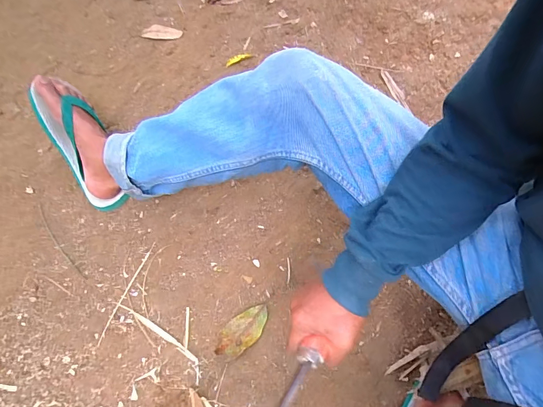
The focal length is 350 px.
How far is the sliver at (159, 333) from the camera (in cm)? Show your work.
Edge pixels: (122, 305), (199, 363)
Actual size ≈ 16.0 cm
Size in the image = √((199 − 122)² + (363 − 305)²) = 96 px
Depth = focal length × actual size / size in the image = 350 × 16.0 / 96 = 58.3 cm
